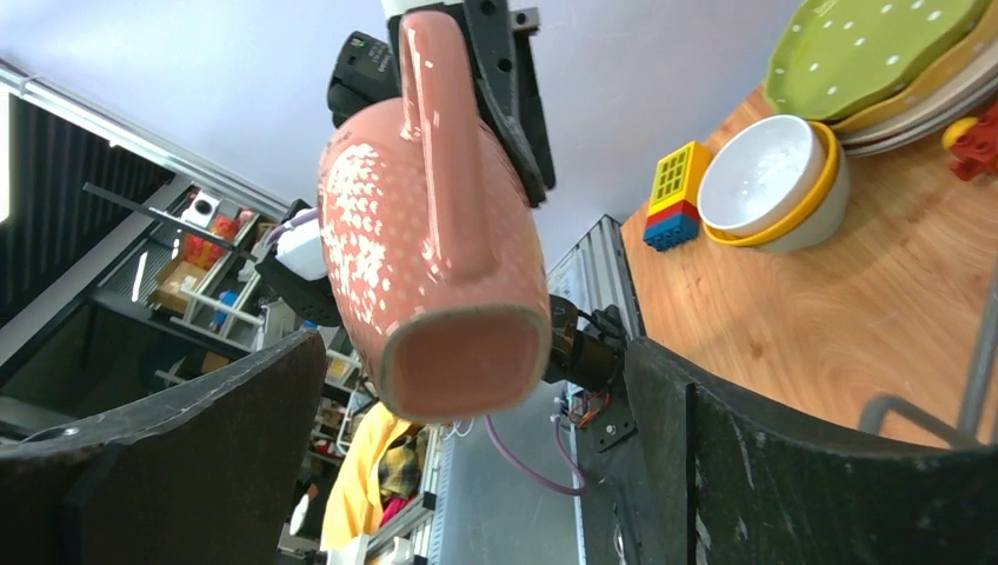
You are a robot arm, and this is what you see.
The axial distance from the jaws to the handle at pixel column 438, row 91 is 42 mm.
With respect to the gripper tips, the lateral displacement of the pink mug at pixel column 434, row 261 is 10 mm to the left.
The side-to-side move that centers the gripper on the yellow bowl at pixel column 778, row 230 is 234 mm to the right.
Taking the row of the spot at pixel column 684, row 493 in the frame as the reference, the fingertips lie above it.
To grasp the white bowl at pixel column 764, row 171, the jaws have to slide right.
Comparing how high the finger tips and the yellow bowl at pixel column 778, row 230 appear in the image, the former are lower.
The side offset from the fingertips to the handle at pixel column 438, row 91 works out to 9 mm to the left.
